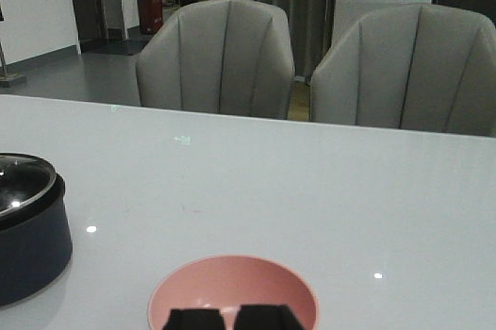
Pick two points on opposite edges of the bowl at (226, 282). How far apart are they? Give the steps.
Physical span: about 13.1 cm
Opposite edges: (150, 298), (313, 294)
Apparent span = sqrt((313 - 150)^2 + (298 - 294)^2) = 163 px
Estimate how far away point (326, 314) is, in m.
0.439
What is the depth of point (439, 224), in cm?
57.6
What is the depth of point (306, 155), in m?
0.772
